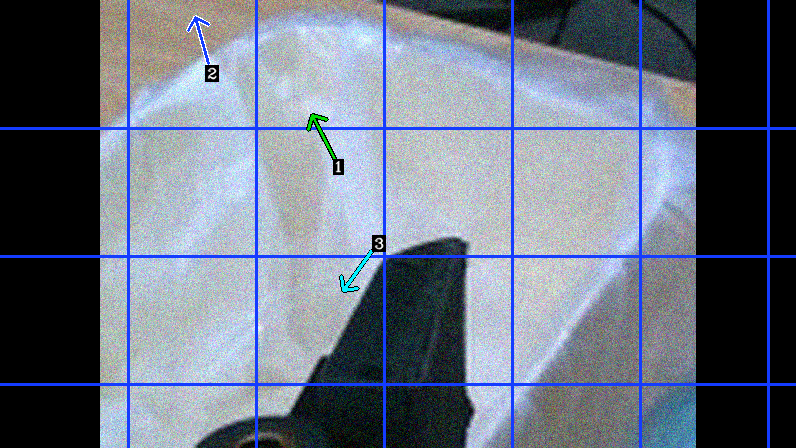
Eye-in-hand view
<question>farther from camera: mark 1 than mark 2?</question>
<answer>No</answer>
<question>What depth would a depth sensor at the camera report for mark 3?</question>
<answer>31 centimetres</answer>
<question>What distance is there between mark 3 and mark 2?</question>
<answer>35 centimetres</answer>
